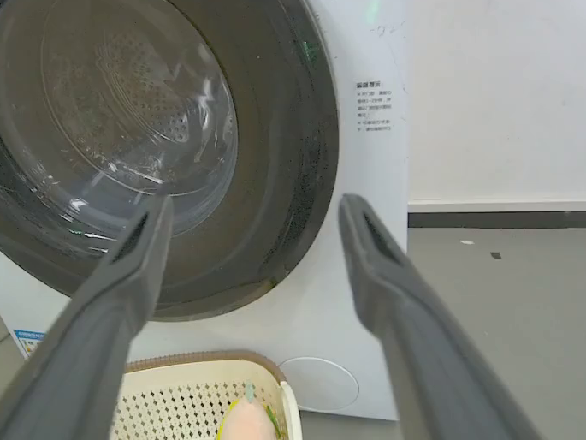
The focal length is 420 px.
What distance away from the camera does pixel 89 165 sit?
1.649ft

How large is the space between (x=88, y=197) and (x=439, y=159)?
70.9 cm

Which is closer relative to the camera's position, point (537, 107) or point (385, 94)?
point (385, 94)

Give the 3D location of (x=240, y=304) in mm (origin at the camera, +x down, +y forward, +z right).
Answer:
(94, 475, -60)

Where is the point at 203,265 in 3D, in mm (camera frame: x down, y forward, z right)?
(50, 461, -100)

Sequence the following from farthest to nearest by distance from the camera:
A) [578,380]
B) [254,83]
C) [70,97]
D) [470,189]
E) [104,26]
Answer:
[470,189], [578,380], [70,97], [104,26], [254,83]

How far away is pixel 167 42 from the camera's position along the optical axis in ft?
1.31

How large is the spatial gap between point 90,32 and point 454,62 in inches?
26.47

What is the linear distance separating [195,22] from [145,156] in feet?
0.65

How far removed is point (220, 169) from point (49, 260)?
0.25 metres

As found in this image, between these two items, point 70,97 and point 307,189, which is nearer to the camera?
point 307,189

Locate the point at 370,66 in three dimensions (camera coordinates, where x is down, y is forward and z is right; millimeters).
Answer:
(-131, 356, 66)

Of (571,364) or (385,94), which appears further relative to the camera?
(571,364)

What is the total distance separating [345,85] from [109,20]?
0.813 feet

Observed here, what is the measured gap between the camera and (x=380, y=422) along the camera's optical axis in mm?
635

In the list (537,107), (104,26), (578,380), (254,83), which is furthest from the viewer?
(537,107)

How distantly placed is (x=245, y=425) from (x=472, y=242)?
688mm

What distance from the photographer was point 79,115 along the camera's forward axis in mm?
469

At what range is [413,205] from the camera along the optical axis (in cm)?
99.1

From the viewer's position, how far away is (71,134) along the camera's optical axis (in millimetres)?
482

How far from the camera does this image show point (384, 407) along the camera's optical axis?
59.7 cm

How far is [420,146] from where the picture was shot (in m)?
0.90

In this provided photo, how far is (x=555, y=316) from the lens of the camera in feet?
2.55
